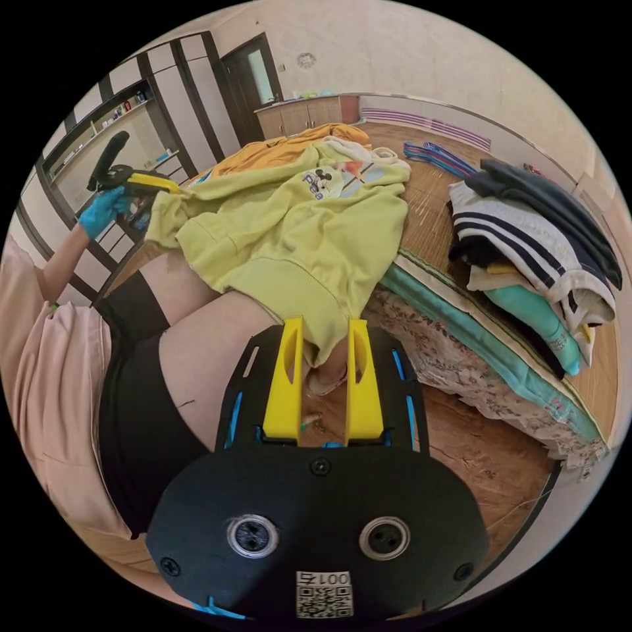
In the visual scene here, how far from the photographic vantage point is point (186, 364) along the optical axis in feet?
0.525

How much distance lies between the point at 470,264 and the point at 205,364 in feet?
1.178

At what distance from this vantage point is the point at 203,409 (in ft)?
0.478

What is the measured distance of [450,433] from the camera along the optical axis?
62.0 cm

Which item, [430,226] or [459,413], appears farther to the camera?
[459,413]

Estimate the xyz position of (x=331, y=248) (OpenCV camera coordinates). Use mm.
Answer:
(21, -118, 287)

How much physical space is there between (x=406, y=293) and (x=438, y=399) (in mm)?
700

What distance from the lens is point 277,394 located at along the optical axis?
0.234ft

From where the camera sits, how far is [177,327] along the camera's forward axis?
20.0 centimetres

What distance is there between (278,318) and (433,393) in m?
0.841

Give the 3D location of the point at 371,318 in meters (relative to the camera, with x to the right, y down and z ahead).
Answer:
(0.135, -0.005, 0.459)

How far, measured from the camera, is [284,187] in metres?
0.330

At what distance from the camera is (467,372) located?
0.324 metres

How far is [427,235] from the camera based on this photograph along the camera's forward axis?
0.320m

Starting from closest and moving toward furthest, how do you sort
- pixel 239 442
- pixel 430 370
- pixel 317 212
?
pixel 239 442 → pixel 317 212 → pixel 430 370

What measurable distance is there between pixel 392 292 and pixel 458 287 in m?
0.124

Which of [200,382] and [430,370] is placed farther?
[430,370]

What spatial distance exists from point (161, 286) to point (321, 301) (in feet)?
0.981

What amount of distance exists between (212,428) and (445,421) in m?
0.920

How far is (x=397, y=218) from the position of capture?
0.305 metres

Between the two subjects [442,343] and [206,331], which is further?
[442,343]

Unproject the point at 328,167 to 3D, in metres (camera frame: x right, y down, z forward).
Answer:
(0.022, -0.356, 0.343)

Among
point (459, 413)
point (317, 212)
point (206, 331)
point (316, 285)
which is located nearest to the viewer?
point (206, 331)
